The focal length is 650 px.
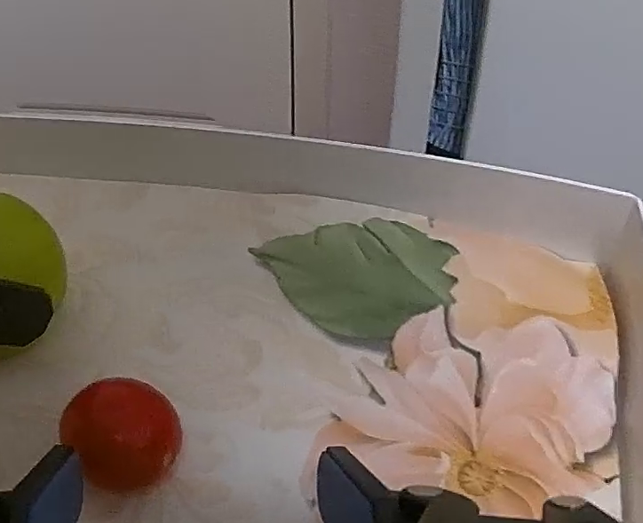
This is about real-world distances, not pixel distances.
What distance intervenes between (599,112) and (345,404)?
7.15 inches

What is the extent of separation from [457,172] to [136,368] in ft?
0.408

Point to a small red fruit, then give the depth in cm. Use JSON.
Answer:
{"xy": [122, 434], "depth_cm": 15.8}

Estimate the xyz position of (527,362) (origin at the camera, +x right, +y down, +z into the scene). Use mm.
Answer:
(67, 31, 204)

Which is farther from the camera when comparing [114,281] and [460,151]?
[460,151]

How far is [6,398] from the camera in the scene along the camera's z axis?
7.39 inches

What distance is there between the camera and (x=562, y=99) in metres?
0.277

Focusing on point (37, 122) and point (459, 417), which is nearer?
point (459, 417)

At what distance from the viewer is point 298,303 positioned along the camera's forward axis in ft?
0.726

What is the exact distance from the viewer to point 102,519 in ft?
0.532

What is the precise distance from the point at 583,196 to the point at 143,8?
1.071 m

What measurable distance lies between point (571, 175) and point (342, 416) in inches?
7.12

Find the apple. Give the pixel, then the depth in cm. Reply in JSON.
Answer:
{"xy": [9, 237], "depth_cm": 17.7}

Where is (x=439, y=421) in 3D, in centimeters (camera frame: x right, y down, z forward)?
(3.6, 4.7, 19.2)

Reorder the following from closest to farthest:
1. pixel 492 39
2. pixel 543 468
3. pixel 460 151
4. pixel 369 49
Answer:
pixel 543 468
pixel 492 39
pixel 460 151
pixel 369 49

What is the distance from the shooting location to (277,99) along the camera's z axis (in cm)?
121.4

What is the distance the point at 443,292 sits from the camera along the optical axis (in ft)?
0.718

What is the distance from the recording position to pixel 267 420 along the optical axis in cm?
19.0

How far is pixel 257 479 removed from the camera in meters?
0.175
